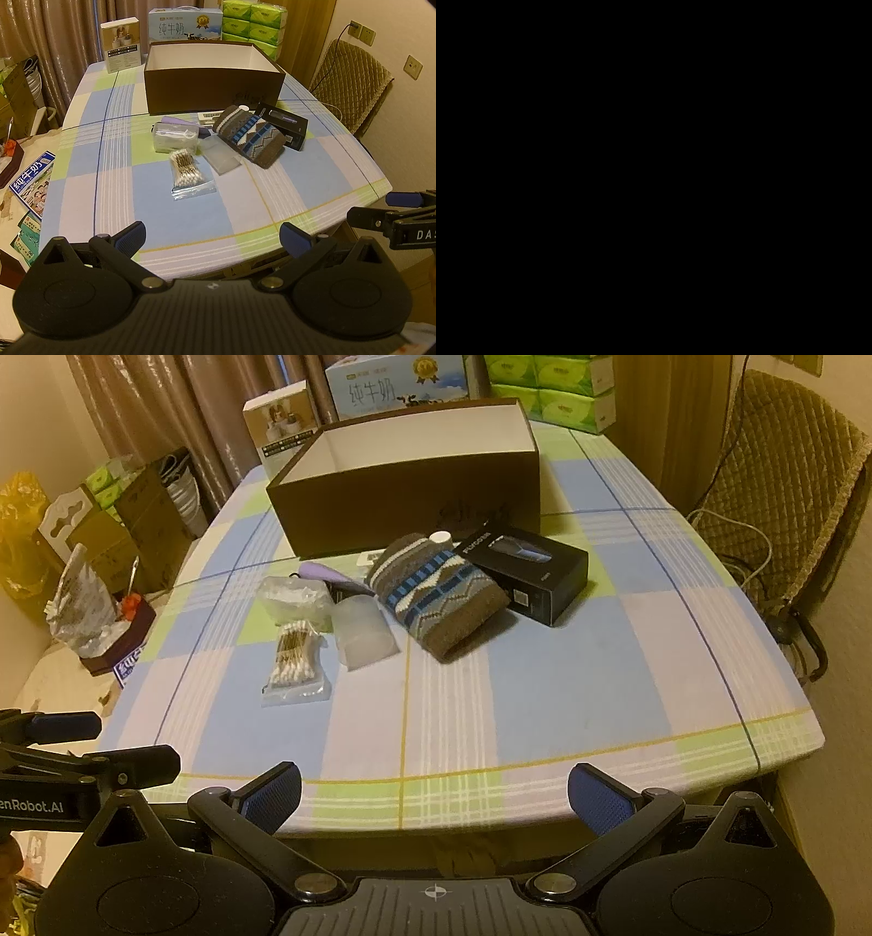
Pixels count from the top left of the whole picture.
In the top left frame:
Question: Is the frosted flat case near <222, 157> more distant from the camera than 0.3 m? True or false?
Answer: true

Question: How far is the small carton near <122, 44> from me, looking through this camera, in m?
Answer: 0.54 m

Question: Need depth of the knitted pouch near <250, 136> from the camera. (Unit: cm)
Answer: 40 cm

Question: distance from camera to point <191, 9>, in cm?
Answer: 56 cm

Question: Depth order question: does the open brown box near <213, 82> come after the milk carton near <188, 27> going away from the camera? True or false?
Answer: false

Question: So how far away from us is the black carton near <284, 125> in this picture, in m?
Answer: 0.42 m

